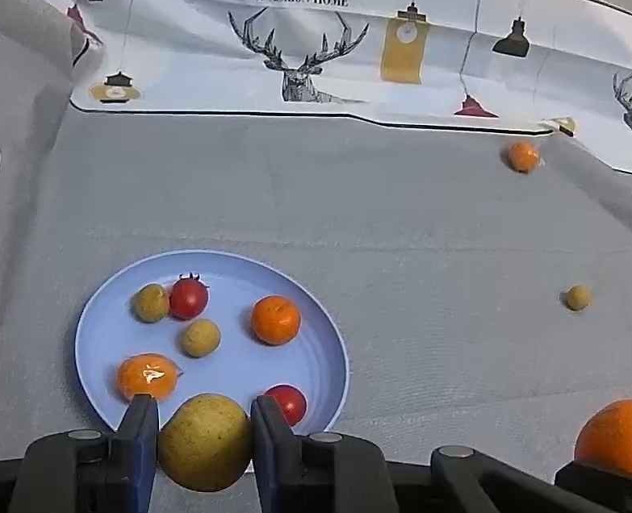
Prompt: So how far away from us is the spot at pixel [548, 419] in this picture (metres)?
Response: 0.492 metres.

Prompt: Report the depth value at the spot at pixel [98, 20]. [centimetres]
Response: 67.5 centimetres.

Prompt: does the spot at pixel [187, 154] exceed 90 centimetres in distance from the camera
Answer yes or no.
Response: No.

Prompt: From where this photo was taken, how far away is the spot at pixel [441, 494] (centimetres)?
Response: 9.4 centimetres.

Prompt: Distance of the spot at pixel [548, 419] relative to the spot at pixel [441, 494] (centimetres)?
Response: 45.1 centimetres.

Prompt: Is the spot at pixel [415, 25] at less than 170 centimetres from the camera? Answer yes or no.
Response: Yes.

